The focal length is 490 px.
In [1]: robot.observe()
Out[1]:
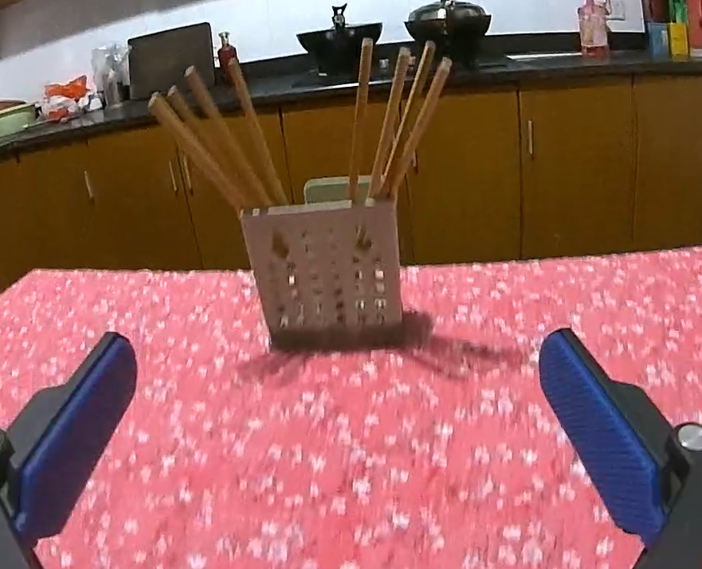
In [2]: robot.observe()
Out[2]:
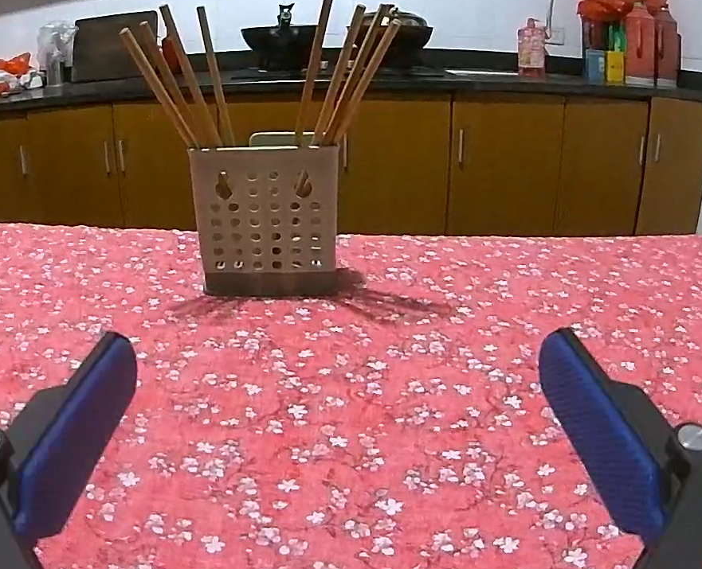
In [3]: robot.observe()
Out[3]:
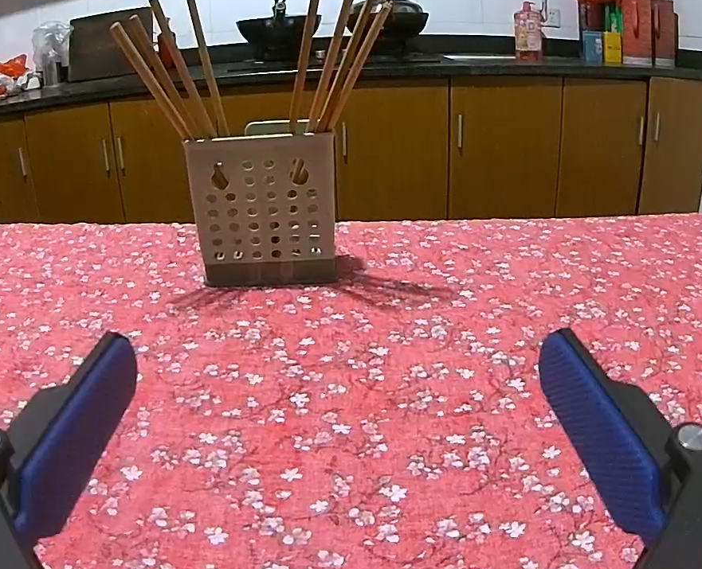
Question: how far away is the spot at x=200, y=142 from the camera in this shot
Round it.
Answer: 39 cm

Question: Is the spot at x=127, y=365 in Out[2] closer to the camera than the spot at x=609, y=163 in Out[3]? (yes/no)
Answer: yes

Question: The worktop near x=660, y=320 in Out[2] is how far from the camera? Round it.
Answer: 41 cm

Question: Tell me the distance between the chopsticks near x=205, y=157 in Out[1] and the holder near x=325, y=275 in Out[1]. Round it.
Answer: 14 cm

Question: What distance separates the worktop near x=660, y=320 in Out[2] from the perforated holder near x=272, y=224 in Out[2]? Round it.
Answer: 38 cm

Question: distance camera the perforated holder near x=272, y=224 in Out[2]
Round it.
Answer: 44 cm

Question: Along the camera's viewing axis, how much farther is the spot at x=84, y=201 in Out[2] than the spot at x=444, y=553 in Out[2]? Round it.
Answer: 135 cm

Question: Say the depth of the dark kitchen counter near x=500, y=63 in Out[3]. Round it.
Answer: 149 cm

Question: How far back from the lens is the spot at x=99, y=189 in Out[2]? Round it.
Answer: 155 cm

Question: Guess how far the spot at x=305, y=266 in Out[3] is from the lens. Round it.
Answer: 46 cm

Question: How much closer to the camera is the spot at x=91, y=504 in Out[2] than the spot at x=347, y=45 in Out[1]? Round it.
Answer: 130 cm

